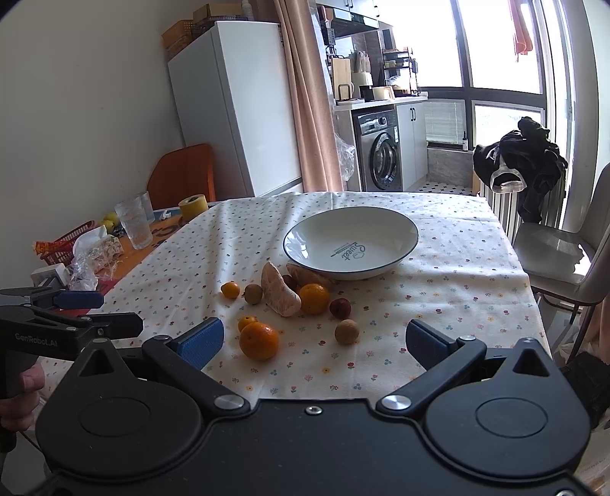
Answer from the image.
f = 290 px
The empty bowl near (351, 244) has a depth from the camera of 0.470 meters.
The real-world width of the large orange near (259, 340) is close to 0.045 meters.
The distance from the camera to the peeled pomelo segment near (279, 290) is 0.356 meters.
